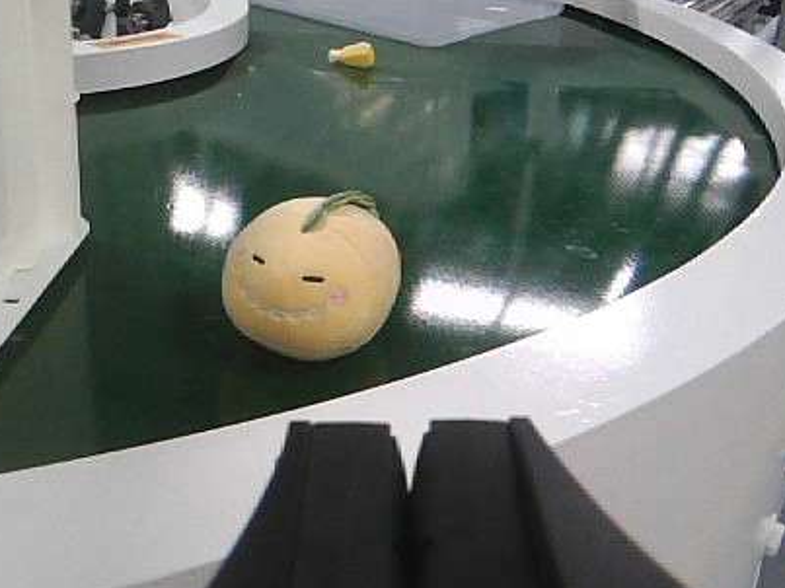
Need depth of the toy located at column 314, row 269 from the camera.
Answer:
0.42 meters
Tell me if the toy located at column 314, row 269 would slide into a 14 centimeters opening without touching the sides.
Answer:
Yes
